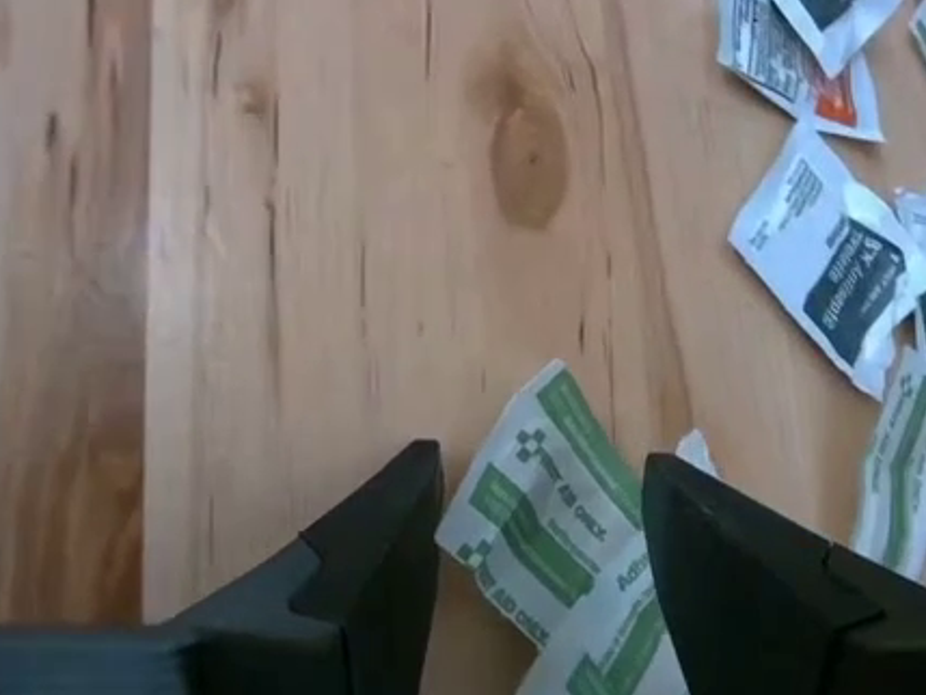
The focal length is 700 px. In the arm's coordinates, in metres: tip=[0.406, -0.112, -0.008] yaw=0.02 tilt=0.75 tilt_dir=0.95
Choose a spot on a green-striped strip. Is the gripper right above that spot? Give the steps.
Green-striped strip: at (560, 396)
Spot straight below the gripper: (521, 498)
Gap right in the picture ≈ 0.007 m
Gap up in the picture ≈ 0.018 m
Picture right, in the arm's axes = (cos(yaw), sin(yaw)) = (cos(0.02), sin(0.02)) = (1.000, 0.020)
Picture up, in the arm's axes = (-sin(yaw), cos(yaw)) = (-0.020, 1.000)
Move = gap right · picture right + gap up · picture up = 0.007 · (1.000, 0.020) + 0.018 · (-0.020, 1.000) = (0.007, 0.018) m
New position = tip + move = (0.406, -0.112) + (0.007, 0.018) = (0.413, -0.094) m
Length of the move = √(0.007² + 0.018²) = 0.019 m
Lined up (within 0.02 m)? 0.019 < 0.02, so yes
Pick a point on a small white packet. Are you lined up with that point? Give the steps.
Small white packet: at (827, 249)
Spot straight below the gripper: (521, 498)
Gap right in the picture ≈ 0.094 m
Gap up in the picture ≈ 0.065 m
Picture right, in the arm's axes = (cos(yaw), sin(yaw)) = (cos(0.02), sin(0.02)) = (1.000, 0.020)
Picture up, in the arm's axes = (-sin(yaw), cos(yaw)) = (-0.020, 1.000)
Move = gap right · picture right + gap up · picture up = 0.094 · (1.000, 0.020) + 0.065 · (-0.020, 1.000) = (0.093, 0.067) m
New position = tip + move = (0.406, -0.112) + (0.093, 0.067) = (0.499, -0.045) m
Length of the move = √(0.093² + 0.067²) = 0.115 m
Lined up (within 0.02 m)? 0.115 ≥ 0.02, so no
